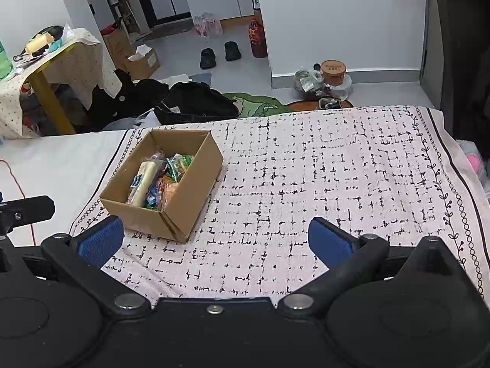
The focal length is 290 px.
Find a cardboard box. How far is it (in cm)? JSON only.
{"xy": [175, 221], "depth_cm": 45.7}
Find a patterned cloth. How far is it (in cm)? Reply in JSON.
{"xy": [79, 66], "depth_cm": 128.9}
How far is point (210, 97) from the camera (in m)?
1.429
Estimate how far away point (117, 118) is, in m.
1.687
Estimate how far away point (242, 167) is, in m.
0.604
